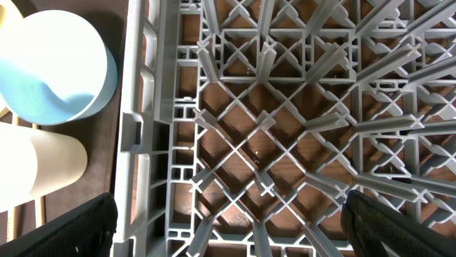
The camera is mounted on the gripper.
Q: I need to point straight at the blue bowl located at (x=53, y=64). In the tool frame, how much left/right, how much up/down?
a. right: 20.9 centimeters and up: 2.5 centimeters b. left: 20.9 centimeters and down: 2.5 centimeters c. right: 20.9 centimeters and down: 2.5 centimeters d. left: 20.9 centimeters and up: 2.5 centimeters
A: d
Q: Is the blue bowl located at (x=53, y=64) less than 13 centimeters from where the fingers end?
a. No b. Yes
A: a
